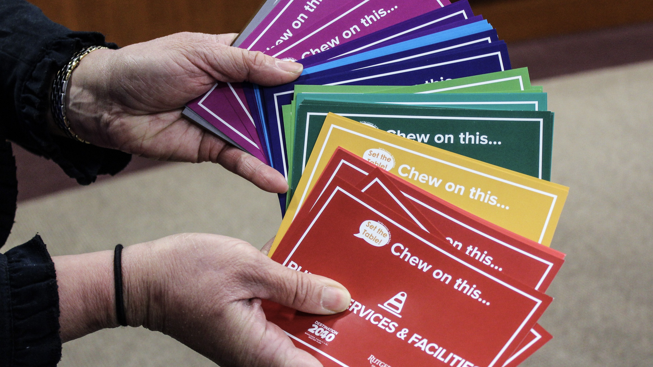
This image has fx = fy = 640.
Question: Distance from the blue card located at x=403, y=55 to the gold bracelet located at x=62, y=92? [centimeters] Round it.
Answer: 23 centimeters

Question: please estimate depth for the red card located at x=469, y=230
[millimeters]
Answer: 351 millimeters

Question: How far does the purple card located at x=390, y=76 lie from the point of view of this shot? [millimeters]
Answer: 409 millimeters

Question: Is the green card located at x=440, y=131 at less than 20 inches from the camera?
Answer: yes

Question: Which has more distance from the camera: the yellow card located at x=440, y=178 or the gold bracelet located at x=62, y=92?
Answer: the gold bracelet

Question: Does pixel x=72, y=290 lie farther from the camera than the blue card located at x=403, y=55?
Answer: no

